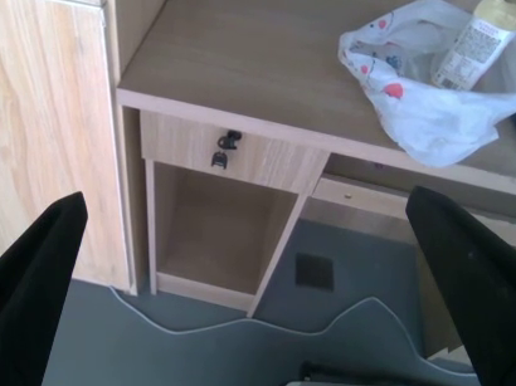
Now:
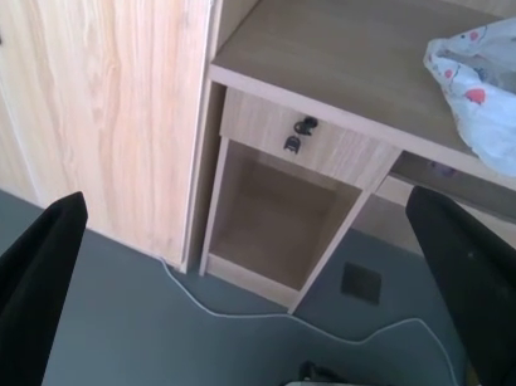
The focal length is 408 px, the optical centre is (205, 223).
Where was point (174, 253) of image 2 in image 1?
[120, 278]
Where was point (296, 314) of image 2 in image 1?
[255, 317]
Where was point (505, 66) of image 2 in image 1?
[416, 48]
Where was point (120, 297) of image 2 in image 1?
[71, 334]
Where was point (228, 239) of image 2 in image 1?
[174, 256]
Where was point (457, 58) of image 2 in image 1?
[370, 50]
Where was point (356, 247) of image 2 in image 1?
[303, 236]
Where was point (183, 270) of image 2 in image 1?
[133, 293]
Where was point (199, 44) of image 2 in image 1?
[99, 68]
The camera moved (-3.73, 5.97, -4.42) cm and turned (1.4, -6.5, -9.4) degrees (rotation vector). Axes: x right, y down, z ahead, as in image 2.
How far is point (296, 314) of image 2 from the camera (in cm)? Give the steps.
Same point in image 1: (255, 317)
Lens distortion: small
With the camera's turn undone = (255, 317) rotated by (-1.4, 6.5, 9.4) degrees = (286, 340)
Parallax in y = 340 − 314 = 26 px
Pixels from centre = 340 − 223 = 117 px
Depth = (focal length × move down − pixels from centre × move ahead) ÷ parallax = (408 × 5.97 − 117 × (-4.42)) ÷ 26 = (2435.76 − (-517.14)) ÷ 26 = 2952.9 ÷ 26 = 113.6 cm
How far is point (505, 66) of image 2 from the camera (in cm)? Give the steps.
Same point in image 1: (416, 48)
Lens distortion: too large to triangulate
Depth by eye ≈ 68.7 cm
